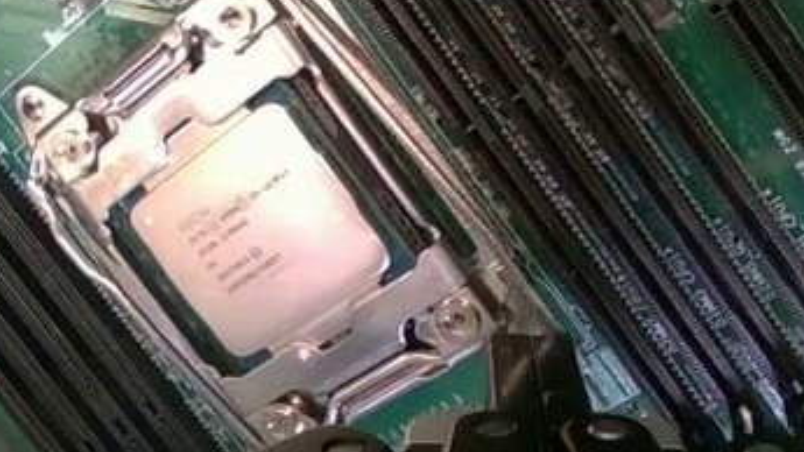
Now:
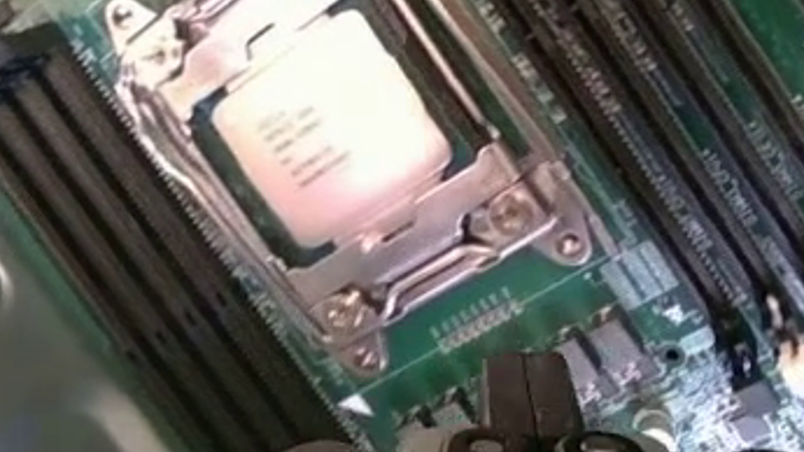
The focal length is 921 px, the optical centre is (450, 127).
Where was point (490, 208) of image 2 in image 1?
[435, 313]
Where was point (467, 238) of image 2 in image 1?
[411, 345]
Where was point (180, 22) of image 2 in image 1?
[92, 115]
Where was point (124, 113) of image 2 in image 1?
[39, 209]
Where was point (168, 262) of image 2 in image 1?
[95, 366]
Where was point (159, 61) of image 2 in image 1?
[71, 157]
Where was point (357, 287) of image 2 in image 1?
[297, 394]
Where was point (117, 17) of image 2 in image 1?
[28, 107]
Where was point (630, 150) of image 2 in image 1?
[585, 249]
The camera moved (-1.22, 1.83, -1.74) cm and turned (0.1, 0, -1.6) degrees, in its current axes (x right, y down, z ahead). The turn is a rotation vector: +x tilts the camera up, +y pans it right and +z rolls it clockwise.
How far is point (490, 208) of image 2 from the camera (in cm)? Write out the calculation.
Match in image 1: (435, 313)
Lens distortion: small
Corrected for the turn = (435, 313) rotated by (-0.1, 0, 1.6) degrees = (430, 314)
Shift in y = 314 - 208 = 106 px
Pixels from centre = 314 - 127 = 187 px
Depth = (focal length * move down - pixels from centre * move ahead) / shift = (921 * 1.83 - 187 * (-1.74)) / 106 = (1685.43 - (-325.38)) / 106 = 2010.81 / 106 = 19.0 cm
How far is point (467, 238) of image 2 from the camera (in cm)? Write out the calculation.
Match in image 1: (411, 345)
Lens distortion: small
Corrected for the turn = (411, 345) rotated by (-0.1, 0, 1.6) degrees = (405, 346)
Shift in y = 346 - 238 = 108 px
Pixels from centre = 346 - 127 = 219 px
Depth = (focal length * move down - pixels from centre * move ahead) / shift = (921 * 1.83 - 219 * (-1.74)) / 108 = (1685.43 - (-381.06)) / 108 = 2066.49 / 108 = 19.1 cm
